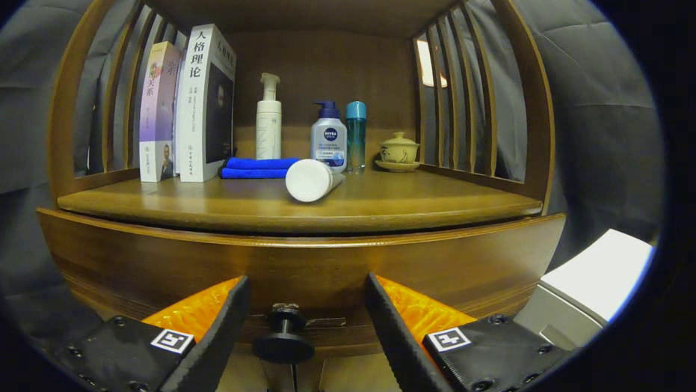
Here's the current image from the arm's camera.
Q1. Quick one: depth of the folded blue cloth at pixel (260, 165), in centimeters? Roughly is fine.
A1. 33

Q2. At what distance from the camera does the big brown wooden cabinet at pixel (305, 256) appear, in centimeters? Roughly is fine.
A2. 14

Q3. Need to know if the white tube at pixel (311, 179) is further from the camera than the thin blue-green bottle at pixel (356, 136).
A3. no

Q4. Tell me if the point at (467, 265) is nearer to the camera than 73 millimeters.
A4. no

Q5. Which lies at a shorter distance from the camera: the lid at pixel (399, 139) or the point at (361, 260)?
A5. point at (361, 260)

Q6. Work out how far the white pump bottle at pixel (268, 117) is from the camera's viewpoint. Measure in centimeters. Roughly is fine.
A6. 37

